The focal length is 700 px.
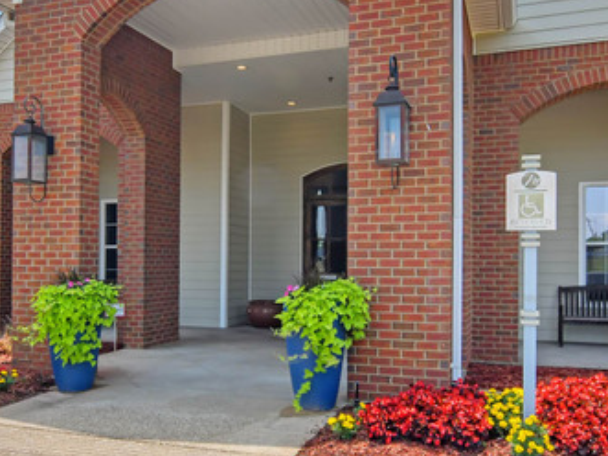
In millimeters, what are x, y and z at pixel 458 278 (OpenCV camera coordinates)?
(1264, 418, 5923)

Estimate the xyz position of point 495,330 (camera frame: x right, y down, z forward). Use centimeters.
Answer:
(217, 117, 826)

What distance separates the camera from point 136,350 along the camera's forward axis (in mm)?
8701

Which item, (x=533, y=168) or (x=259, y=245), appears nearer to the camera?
(x=533, y=168)

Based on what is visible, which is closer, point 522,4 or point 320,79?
point 522,4

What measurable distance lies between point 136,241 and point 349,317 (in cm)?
435

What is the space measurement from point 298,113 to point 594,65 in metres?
5.61

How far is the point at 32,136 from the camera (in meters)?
6.32

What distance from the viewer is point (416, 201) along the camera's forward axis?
5.52 m

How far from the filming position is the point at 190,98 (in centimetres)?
1145

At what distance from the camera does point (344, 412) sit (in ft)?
16.9

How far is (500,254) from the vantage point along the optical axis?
8.21m

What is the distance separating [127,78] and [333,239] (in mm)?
5438

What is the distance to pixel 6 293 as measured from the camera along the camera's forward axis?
10.4m

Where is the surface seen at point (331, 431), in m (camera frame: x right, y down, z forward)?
(0.19, 1.42, 4.94)

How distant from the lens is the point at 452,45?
5758mm

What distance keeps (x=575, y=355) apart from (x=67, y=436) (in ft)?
19.9

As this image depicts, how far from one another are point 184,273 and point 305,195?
2574 millimetres

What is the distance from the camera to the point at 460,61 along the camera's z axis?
20.2ft

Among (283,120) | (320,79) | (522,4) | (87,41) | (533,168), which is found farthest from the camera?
(283,120)

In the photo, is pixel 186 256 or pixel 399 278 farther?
pixel 186 256

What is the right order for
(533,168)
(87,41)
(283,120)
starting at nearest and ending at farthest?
(533,168) < (87,41) < (283,120)

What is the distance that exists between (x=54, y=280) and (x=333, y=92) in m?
6.16
